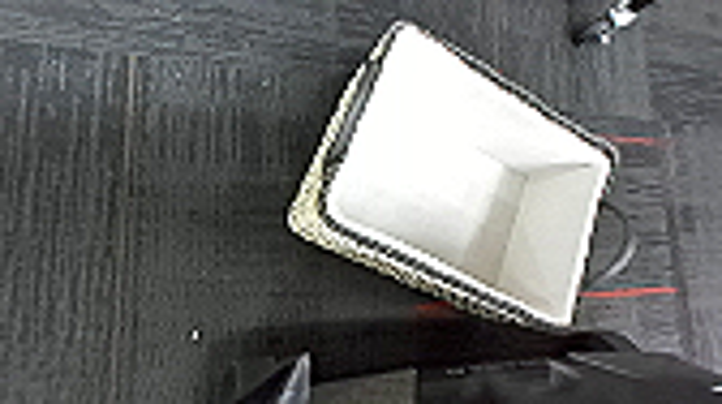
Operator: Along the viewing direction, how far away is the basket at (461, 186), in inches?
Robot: 27.0
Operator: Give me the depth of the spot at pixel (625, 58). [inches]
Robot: 34.3
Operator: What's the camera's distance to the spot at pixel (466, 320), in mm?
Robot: 671
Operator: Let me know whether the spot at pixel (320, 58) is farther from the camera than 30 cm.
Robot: yes
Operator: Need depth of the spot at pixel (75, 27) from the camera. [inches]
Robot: 20.5
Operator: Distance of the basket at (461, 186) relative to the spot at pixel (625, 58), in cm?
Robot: 55.7
